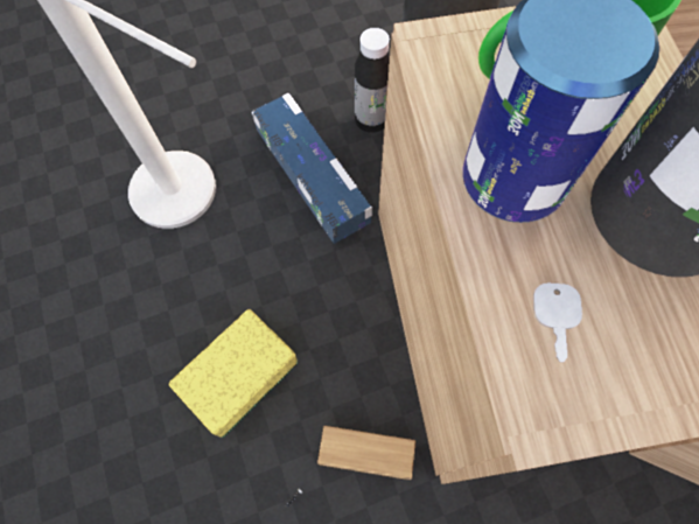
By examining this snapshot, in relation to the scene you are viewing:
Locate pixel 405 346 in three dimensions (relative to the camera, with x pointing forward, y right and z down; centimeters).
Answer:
(59.4, 6.0, 9.0)

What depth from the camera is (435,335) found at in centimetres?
42.4

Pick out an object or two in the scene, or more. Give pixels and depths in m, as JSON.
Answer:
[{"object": "can", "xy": [556, 96], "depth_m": 0.235}, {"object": "sponge", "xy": [233, 374], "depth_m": 0.547}, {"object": "bottle", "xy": [371, 81], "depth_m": 0.616}, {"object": "key", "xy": [558, 312], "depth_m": 0.315}]

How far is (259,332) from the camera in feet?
1.847

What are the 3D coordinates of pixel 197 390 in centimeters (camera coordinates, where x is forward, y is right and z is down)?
(54.1, -14.8, 12.5)

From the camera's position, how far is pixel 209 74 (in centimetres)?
74.4

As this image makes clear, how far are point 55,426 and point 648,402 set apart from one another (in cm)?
54.1

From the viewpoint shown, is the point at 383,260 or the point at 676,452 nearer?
the point at 676,452

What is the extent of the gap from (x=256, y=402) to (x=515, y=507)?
27.1 centimetres

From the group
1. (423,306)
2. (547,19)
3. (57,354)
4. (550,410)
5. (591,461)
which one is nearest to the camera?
(547,19)

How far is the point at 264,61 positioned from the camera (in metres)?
0.751

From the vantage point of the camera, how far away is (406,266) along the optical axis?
1.678 ft

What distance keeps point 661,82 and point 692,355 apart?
19.2cm

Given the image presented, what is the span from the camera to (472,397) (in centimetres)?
34.0

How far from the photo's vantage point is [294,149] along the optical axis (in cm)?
64.7

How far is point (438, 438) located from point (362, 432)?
0.262 feet

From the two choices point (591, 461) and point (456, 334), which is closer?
point (456, 334)

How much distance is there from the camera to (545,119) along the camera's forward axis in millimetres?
250
